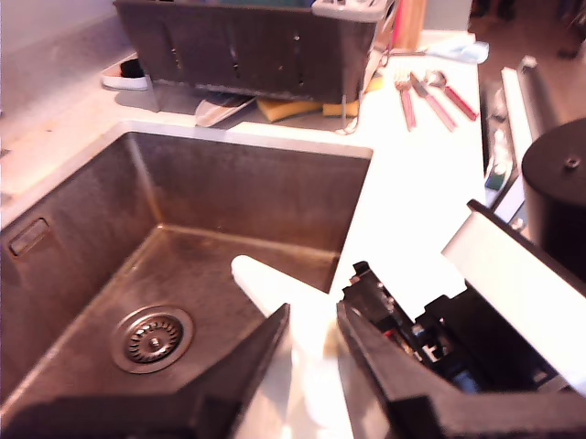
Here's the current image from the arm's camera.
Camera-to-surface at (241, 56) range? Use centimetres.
I'd estimate 54.4 cm.

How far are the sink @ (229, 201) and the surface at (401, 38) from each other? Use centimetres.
Best guess: 49.7 cm.

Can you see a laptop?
No.

